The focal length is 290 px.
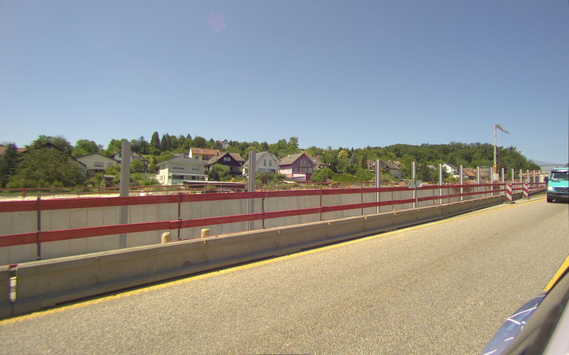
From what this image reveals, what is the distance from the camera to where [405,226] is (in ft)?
29.4

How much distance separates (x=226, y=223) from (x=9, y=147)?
49404mm

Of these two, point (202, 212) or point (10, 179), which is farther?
point (10, 179)

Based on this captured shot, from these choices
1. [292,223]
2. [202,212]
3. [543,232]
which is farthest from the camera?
[292,223]

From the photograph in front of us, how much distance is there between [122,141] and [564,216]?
640 inches

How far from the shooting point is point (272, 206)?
40535 millimetres

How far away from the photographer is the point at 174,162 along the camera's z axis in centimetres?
7692

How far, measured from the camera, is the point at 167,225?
3143 cm

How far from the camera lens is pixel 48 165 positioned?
4916 centimetres

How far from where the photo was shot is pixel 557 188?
60.8 ft

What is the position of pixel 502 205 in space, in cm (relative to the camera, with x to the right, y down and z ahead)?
(1191, 163, 1578)

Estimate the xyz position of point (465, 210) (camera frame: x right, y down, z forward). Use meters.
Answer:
(7.88, 1.50, 12.56)

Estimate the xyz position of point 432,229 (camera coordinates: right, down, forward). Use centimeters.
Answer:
(442, 154, 858)

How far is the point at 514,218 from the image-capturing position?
10.7 m

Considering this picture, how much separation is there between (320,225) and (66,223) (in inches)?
1205

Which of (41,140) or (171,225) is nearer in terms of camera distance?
(171,225)

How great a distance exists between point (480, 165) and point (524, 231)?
28.5 metres

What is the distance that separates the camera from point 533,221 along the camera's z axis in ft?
33.1

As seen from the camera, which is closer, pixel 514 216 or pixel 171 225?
pixel 514 216

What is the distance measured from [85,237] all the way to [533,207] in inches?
1297

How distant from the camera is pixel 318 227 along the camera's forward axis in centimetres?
4334

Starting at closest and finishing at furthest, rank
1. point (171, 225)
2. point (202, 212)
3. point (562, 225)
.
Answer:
point (562, 225), point (171, 225), point (202, 212)

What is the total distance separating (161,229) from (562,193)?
108ft
